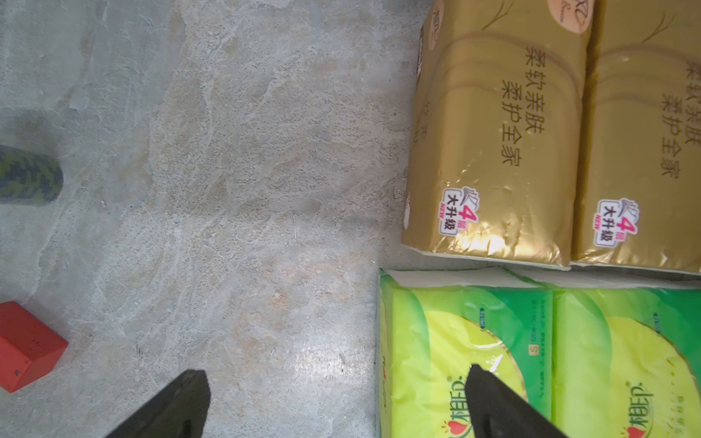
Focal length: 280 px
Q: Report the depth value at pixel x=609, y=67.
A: About 16.8cm.
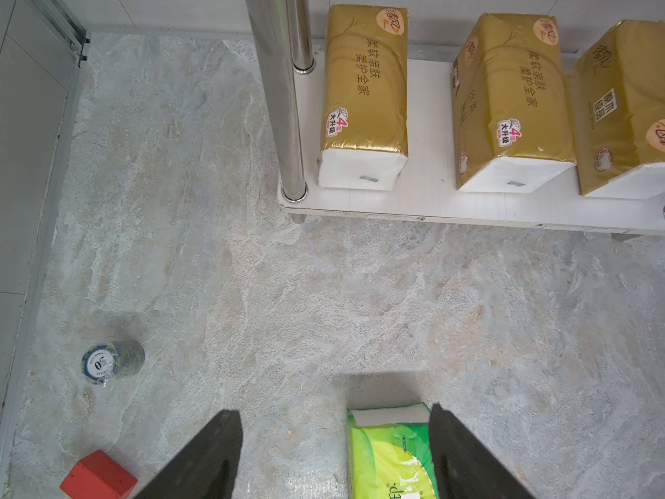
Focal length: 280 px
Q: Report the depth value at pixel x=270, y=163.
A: About 39.2cm.
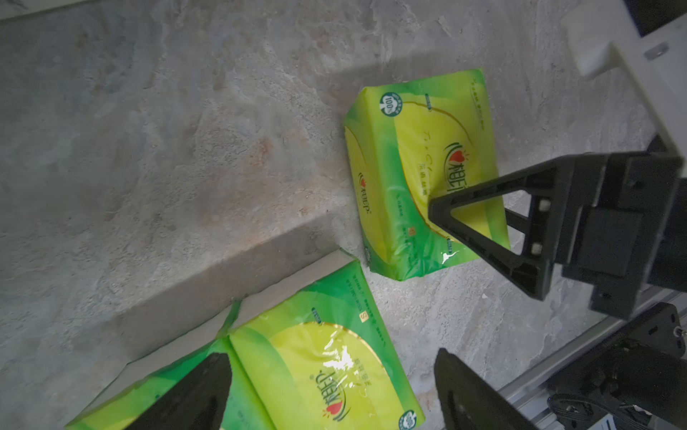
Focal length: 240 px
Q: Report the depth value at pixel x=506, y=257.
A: About 14.8cm.
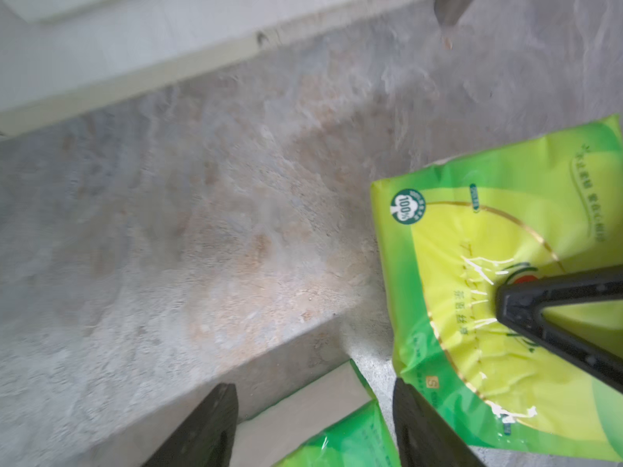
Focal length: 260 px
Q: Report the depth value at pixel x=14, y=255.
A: About 17.9cm.
